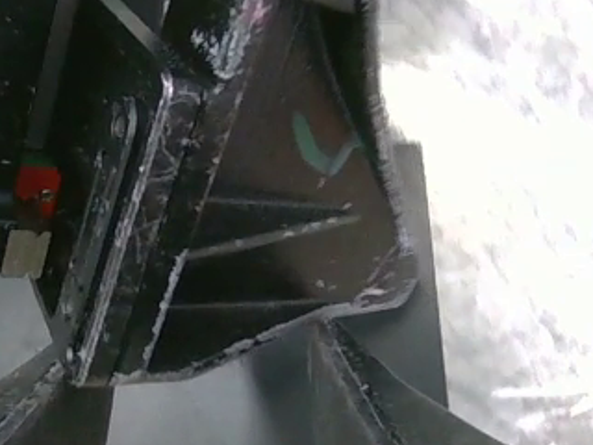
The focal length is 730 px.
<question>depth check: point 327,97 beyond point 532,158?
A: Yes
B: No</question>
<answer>B</answer>
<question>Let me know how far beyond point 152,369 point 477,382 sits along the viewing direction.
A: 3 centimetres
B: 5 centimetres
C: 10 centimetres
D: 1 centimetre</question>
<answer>C</answer>
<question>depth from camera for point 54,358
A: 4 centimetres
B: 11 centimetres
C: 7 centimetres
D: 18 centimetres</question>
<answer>B</answer>
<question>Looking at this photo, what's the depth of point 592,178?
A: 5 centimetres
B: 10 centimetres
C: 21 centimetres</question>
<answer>C</answer>
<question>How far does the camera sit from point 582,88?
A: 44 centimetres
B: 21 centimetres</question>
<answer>B</answer>
